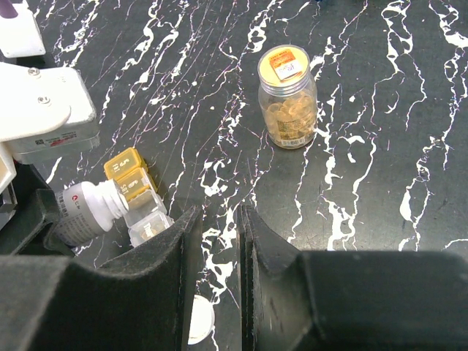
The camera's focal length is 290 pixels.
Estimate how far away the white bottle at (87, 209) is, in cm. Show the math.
Actual size ≈ 4.7 cm
Edge pixels: (75, 185), (99, 234)
Apparent size = sqrt((99 - 75)^2 + (234 - 185)^2) = 55 px
Distance = focal length * actual size / apparent size = 290 * 4.7 / 55 = 24.8 cm
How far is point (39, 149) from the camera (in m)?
0.138
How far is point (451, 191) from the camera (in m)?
0.243
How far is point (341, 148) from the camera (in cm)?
28.2
